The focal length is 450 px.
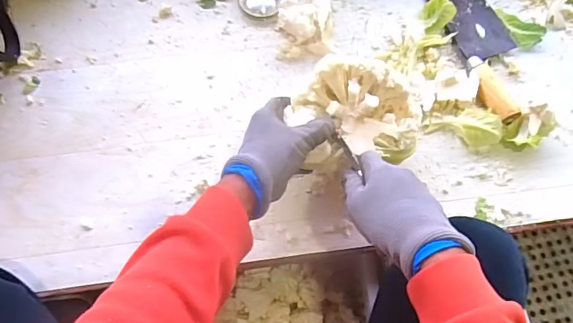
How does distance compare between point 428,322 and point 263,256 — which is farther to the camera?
point 263,256

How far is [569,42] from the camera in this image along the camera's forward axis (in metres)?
0.665

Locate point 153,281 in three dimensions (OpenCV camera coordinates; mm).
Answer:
(-99, 89, 331)

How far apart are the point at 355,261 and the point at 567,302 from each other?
51.6 cm

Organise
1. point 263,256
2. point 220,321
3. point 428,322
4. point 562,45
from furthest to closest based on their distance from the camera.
point 562,45, point 220,321, point 263,256, point 428,322

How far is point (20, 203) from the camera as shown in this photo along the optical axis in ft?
1.790

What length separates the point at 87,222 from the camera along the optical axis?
0.539 metres

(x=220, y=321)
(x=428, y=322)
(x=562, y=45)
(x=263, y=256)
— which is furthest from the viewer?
(x=562, y=45)

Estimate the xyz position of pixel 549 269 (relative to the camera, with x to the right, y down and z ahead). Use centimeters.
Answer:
(51.5, 21.2, 88.4)

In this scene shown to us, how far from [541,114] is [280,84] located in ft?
1.120

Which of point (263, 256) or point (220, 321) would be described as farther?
point (220, 321)

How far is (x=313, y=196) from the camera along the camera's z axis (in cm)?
56.0

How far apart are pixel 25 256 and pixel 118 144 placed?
17.0cm

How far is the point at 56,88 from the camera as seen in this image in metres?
0.605

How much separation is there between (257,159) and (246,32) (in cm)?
29.9

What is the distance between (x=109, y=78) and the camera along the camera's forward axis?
24.00 inches

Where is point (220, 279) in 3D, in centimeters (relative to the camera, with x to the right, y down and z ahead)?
(-5.4, 9.6, 36.5)

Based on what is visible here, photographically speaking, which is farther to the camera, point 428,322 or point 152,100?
point 152,100

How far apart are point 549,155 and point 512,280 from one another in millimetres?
218

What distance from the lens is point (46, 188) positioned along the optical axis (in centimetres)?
55.3

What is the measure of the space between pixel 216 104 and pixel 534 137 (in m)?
0.413

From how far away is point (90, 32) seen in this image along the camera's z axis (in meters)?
0.634

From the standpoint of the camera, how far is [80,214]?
0.541 m
